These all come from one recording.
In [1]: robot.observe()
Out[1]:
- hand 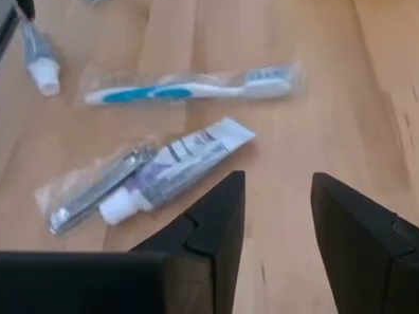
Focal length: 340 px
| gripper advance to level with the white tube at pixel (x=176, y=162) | 3.7 inches |
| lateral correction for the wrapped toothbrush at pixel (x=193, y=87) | Left |
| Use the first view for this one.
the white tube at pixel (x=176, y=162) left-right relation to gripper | Left |
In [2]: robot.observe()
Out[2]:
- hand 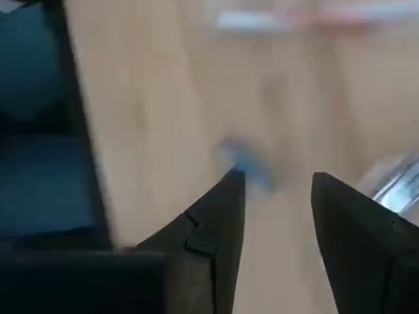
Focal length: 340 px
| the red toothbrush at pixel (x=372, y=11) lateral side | Right |
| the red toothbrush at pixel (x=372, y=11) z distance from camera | 7.0 inches |
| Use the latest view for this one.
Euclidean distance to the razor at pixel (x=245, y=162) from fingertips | 4.1 inches |
